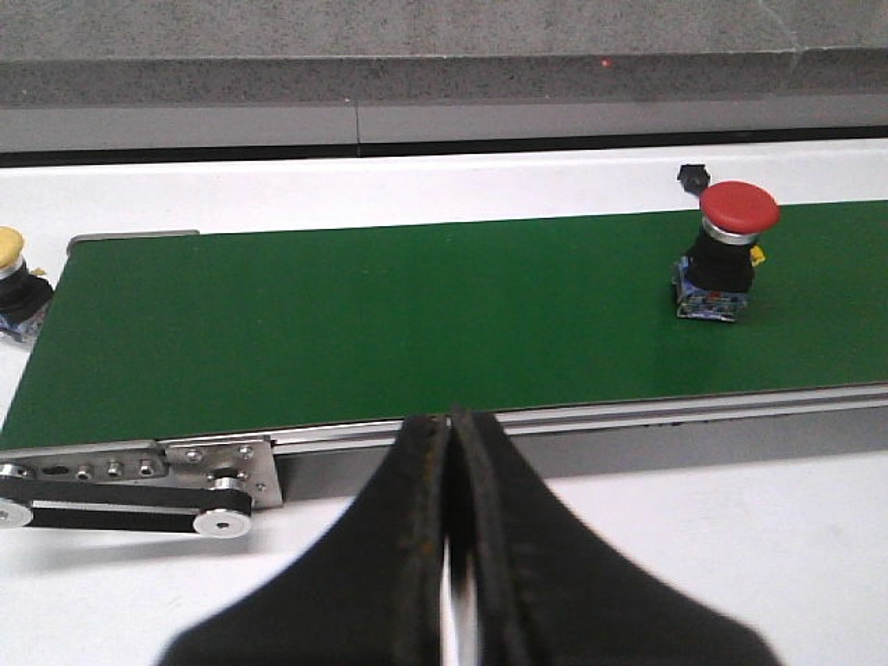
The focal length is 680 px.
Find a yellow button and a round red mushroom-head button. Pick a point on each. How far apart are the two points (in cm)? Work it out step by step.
Yellow button: pixel (10, 239), depth ≈ 41.3 cm
Round red mushroom-head button: pixel (738, 207), depth ≈ 34.7 cm
Offset in the image plane ≈ 41.0 cm
Depth offset = 41.3 - 34.7 = 6.6 cm
Straight-line distance = √(offset in the image plane² + depth offset²) = √(41.0² + 6.6²) = 41.5 cm
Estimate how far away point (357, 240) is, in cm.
42.9
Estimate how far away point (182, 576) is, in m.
0.35
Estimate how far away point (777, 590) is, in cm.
35.5
